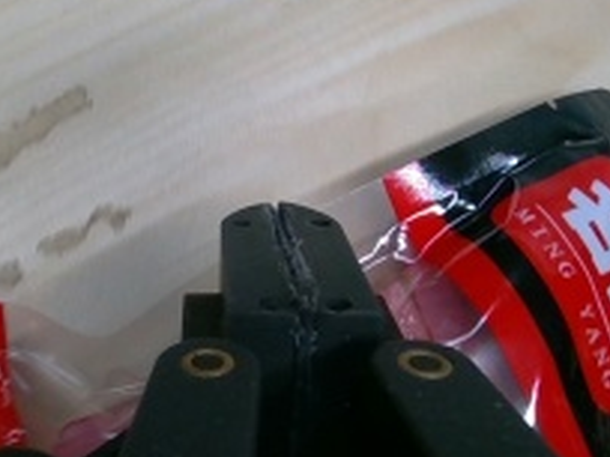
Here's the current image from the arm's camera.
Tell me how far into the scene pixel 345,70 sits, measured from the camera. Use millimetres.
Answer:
145 millimetres
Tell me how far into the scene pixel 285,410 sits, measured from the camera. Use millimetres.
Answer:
80 millimetres
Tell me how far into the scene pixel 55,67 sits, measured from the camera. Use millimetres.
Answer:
131 millimetres
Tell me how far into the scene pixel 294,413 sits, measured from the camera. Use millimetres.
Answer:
80 millimetres
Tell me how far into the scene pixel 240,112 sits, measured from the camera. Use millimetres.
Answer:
137 millimetres
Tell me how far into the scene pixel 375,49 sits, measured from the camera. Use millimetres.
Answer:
148 millimetres
